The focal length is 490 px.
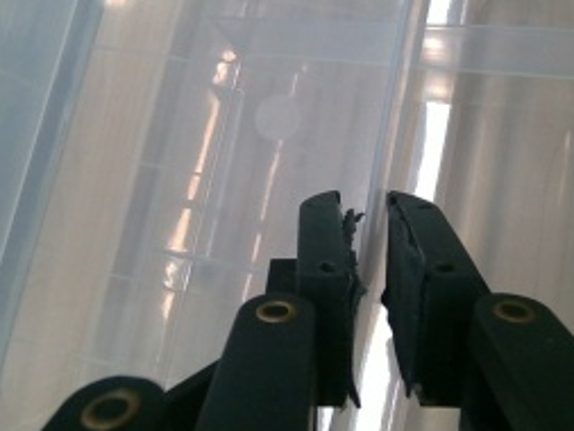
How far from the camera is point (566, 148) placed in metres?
0.257

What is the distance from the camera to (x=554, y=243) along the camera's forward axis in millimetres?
252

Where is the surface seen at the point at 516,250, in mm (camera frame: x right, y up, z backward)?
(124, -19, -259)

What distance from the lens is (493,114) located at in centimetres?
27.4

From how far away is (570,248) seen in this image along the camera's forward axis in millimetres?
250

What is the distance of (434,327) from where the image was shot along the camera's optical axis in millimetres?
84

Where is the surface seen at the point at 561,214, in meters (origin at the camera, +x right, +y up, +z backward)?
(0.146, 0.001, -0.254)

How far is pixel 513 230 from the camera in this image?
10.26 inches

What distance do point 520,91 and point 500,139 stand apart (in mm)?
30

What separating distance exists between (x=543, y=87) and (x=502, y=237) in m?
0.088

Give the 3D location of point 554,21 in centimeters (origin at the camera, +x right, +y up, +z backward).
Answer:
(15.3, 11.1, -26.9)

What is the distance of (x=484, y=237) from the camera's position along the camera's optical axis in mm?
266

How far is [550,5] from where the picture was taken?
27.2 cm

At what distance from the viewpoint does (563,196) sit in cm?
25.4
